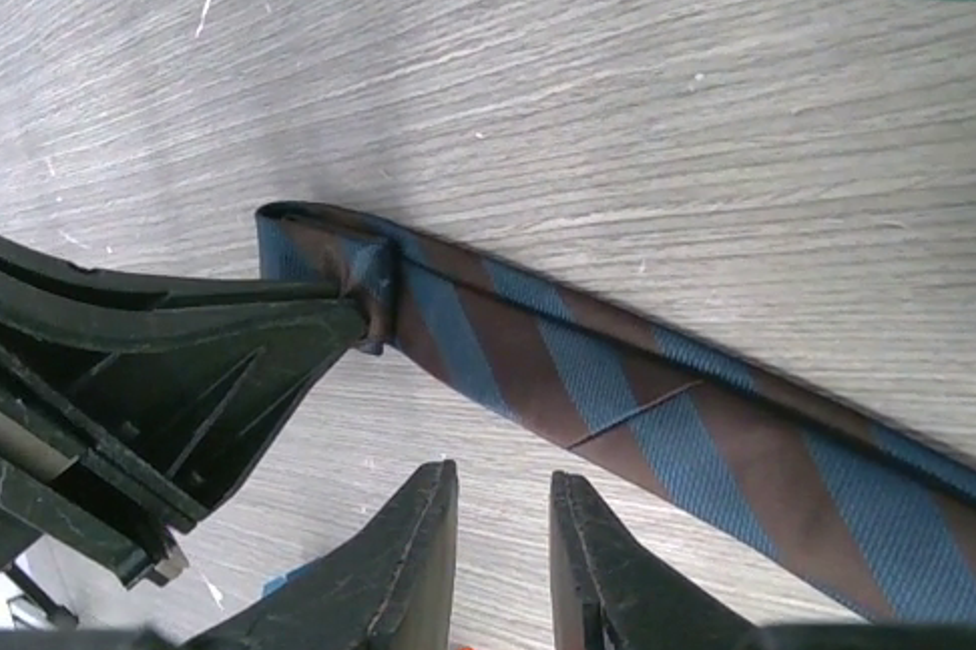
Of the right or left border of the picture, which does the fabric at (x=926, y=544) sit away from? Left
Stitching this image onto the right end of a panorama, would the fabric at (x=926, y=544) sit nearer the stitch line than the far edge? No
